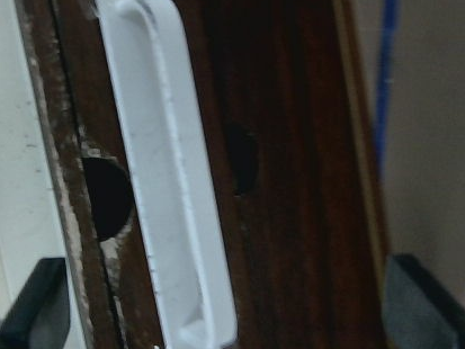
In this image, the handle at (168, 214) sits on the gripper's left.
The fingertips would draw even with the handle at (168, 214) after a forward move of 8.9 centimeters.
